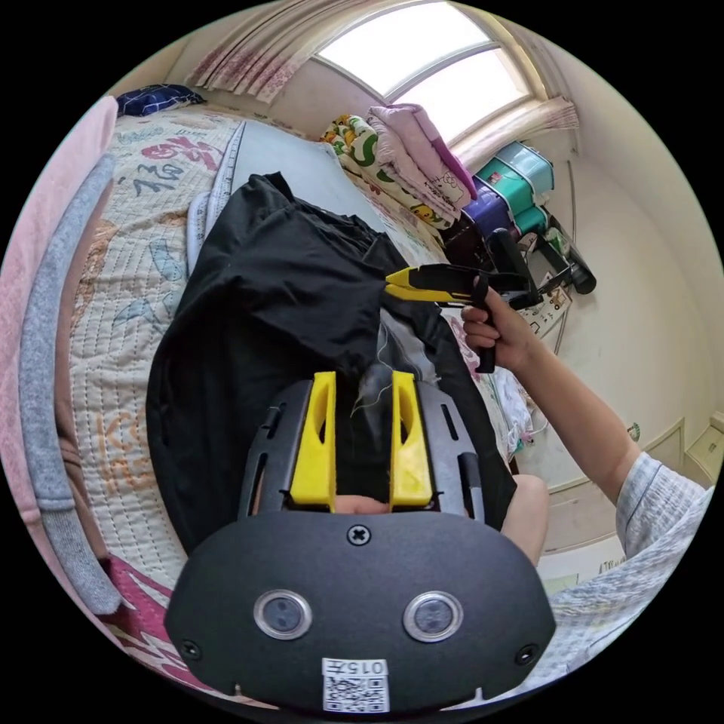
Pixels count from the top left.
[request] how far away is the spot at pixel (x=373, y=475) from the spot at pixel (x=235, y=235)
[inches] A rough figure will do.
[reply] approx. 13in
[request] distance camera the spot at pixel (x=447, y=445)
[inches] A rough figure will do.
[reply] approx. 3in
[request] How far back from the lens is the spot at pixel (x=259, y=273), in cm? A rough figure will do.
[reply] approx. 20cm
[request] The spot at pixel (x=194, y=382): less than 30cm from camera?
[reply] yes
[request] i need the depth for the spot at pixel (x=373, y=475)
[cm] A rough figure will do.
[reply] approx. 19cm
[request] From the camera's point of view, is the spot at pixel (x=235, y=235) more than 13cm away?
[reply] yes
